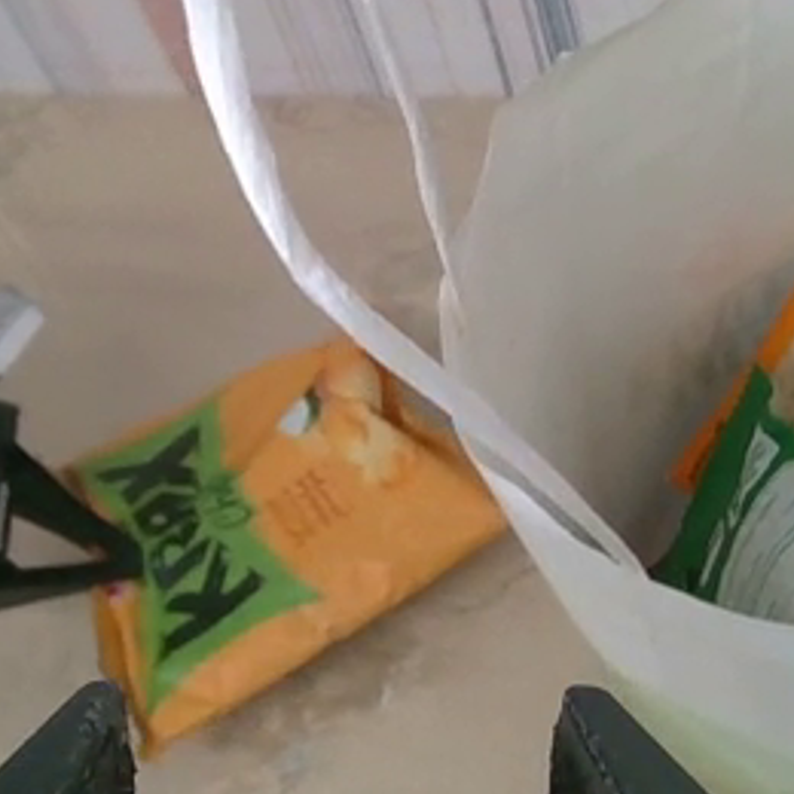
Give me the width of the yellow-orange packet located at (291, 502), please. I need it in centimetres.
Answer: 15.9 cm
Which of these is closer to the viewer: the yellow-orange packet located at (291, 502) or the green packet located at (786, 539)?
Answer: The green packet
